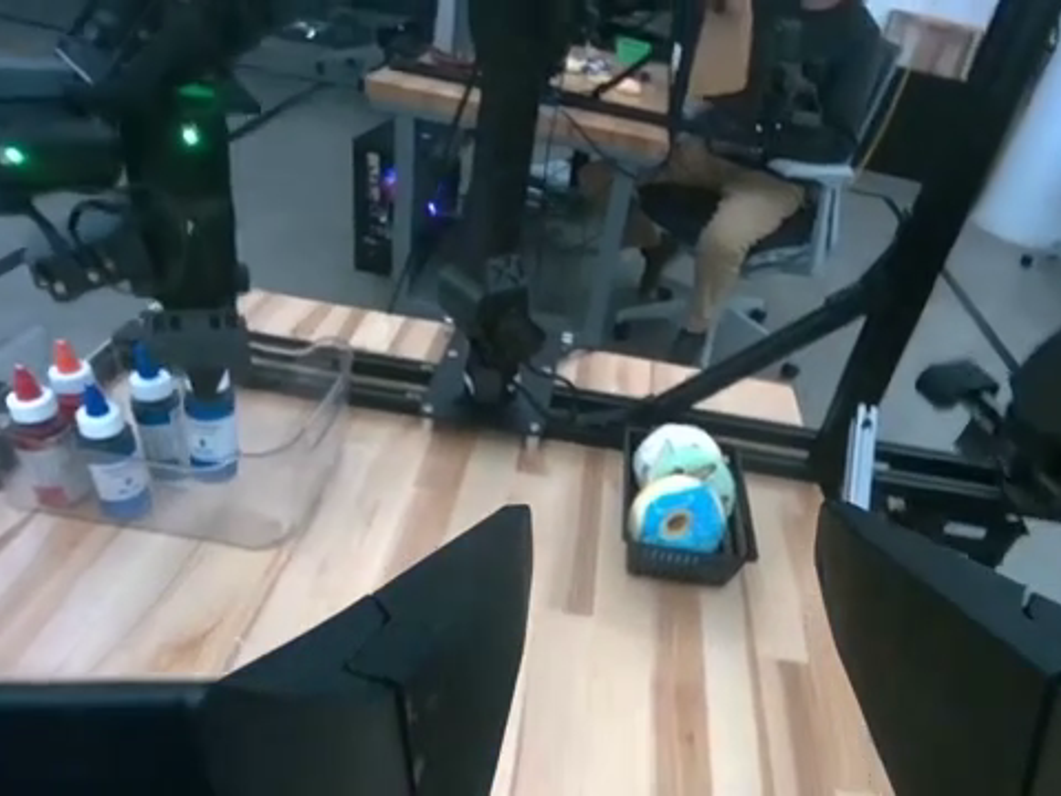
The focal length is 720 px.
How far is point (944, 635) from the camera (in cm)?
7.3
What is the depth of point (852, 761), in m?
0.513
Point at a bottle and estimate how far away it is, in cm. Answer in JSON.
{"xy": [107, 434], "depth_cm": 51.9}
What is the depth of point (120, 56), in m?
0.378
